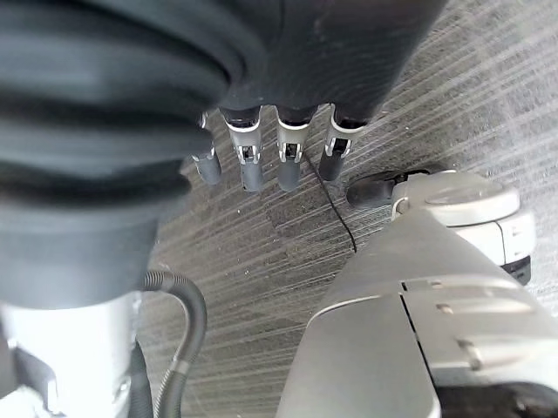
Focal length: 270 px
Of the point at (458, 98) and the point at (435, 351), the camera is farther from the point at (458, 98).
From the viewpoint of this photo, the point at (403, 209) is 0.328 m away.
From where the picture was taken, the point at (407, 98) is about 0.519 m away.
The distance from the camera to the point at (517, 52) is 0.449 m.
